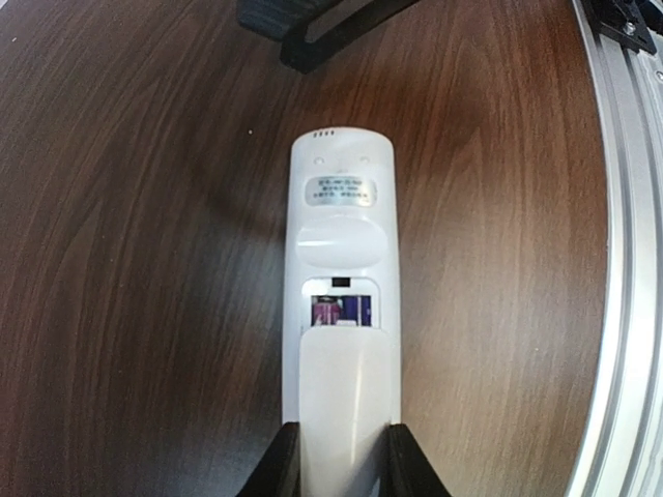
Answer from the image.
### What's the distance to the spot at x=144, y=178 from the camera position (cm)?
15.9 cm.

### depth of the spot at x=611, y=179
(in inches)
6.1 in.

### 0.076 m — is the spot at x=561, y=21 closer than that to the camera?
No.

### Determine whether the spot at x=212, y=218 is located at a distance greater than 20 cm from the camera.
No.

